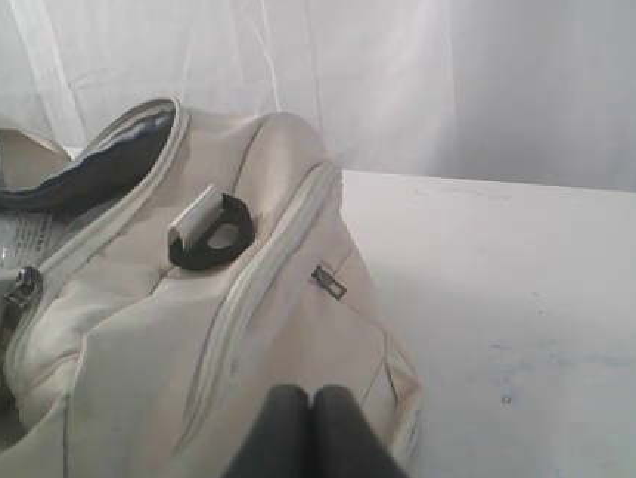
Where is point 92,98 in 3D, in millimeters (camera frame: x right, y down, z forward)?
(-310, -194, 998)

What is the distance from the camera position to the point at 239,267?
0.298 m

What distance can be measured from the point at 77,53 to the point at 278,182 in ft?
2.333

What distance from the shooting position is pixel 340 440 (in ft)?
0.314

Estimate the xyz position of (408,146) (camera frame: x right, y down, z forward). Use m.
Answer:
(0.101, -0.104, 0.825)

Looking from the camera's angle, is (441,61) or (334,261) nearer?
(334,261)

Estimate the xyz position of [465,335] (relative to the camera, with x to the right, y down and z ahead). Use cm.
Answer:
(10.4, 6.8, 51.7)

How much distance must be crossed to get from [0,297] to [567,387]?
336mm

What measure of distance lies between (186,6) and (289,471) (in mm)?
826

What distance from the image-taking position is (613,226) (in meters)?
0.631

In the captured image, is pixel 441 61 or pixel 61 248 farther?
pixel 441 61

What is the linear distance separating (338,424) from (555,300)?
0.475m

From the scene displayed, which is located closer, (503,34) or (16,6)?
(503,34)

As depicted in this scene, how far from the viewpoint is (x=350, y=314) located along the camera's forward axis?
44.7 cm

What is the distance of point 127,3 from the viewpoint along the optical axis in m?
0.881

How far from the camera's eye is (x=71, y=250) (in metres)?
0.312

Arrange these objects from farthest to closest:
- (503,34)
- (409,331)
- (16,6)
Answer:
(16,6), (503,34), (409,331)

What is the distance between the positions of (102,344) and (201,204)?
0.328ft

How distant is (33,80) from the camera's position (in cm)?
103.2

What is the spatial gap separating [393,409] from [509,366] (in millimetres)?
109

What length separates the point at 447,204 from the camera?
70.2 centimetres

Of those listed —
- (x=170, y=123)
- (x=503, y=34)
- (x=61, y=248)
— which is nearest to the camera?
(x=61, y=248)

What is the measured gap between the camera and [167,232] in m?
0.313
